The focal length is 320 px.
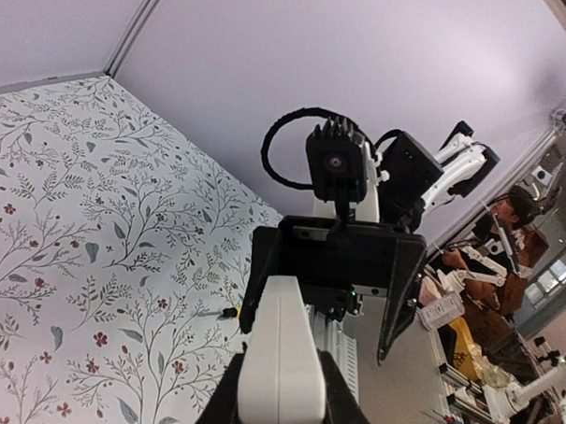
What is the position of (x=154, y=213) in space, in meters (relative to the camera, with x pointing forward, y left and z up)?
(0.492, 0.208, -0.003)

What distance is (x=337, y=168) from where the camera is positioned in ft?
0.640

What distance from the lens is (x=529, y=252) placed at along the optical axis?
340.3 centimetres

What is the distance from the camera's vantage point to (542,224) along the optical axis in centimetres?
352.8

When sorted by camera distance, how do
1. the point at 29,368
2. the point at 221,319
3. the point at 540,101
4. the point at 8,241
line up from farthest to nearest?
the point at 540,101 → the point at 221,319 → the point at 8,241 → the point at 29,368

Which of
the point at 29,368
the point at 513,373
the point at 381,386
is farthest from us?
the point at 513,373

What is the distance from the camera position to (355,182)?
0.200 meters

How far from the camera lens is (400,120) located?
0.712m

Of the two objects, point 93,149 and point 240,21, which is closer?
point 93,149

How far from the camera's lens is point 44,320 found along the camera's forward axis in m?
0.254

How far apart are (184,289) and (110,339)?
14.3 centimetres

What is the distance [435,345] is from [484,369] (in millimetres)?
550

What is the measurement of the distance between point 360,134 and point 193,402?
12.90 inches

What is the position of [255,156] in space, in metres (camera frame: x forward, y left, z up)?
(0.803, 0.069, 0.142)

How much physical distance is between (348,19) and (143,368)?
2.502ft

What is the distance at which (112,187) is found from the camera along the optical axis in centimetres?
46.2

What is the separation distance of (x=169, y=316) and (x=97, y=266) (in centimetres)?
11.2

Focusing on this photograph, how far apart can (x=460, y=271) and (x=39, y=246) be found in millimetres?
1547

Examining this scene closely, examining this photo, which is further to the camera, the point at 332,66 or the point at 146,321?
the point at 332,66

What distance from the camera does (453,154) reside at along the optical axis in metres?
0.410

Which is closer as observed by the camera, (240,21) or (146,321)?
(146,321)

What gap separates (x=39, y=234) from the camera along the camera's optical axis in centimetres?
31.3

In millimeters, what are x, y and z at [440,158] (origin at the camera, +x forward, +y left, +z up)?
(405, -219, 74)
